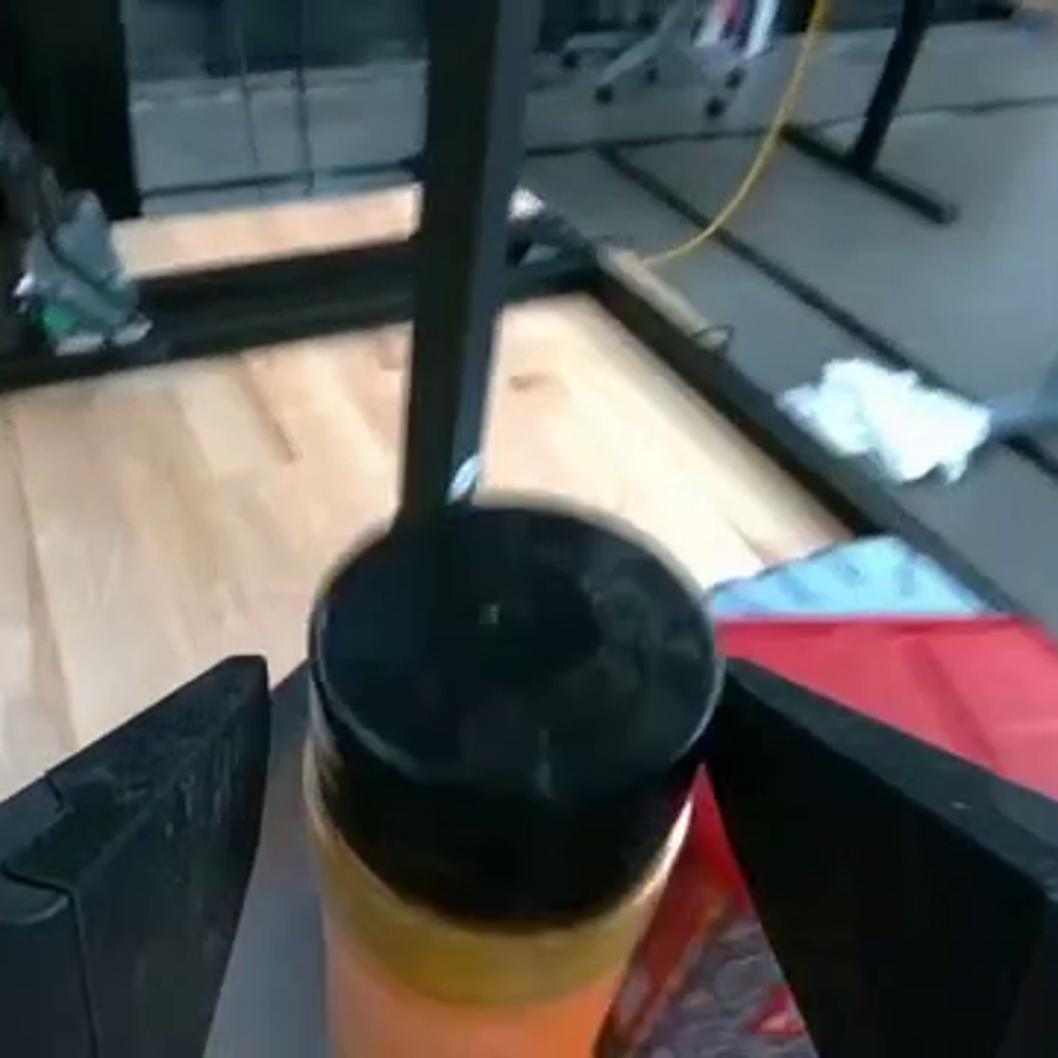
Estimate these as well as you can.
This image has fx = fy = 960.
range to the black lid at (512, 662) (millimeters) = 95
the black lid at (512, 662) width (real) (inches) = 1.5
